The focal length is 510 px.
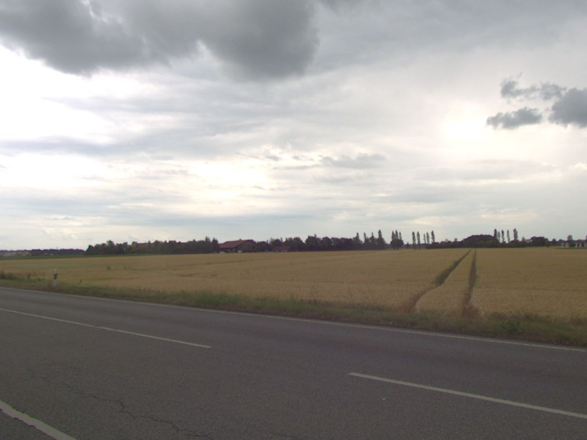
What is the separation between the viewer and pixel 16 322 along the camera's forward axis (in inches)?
497

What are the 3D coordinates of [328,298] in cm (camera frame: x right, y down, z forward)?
(127, 280, 1865)

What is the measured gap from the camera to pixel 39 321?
12.8 metres

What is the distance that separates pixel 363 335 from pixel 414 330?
1.30 meters

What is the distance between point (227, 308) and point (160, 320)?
2574 mm

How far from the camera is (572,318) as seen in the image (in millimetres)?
12005

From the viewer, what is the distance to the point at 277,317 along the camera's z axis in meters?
13.2

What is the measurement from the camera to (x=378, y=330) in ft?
33.9

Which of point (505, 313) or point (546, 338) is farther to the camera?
point (505, 313)

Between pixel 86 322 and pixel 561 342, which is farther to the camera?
pixel 86 322

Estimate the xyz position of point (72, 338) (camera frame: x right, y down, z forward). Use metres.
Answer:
(-4.20, 2.19, 9.69)

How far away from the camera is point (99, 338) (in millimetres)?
9731

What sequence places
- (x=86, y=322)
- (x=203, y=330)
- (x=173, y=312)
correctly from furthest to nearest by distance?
(x=173, y=312) → (x=86, y=322) → (x=203, y=330)

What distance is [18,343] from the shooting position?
9.24 metres

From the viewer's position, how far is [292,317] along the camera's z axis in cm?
1297

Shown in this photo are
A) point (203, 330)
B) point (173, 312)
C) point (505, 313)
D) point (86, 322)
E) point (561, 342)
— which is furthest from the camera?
point (173, 312)

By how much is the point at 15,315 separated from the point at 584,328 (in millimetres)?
14170

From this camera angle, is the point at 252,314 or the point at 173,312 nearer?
the point at 252,314

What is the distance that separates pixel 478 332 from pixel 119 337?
6.96 metres

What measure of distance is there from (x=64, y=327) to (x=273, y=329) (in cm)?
474

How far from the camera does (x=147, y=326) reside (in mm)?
11415

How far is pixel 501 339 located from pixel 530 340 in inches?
19.1

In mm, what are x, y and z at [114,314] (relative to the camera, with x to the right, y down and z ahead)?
(-5050, 2594, 14421)
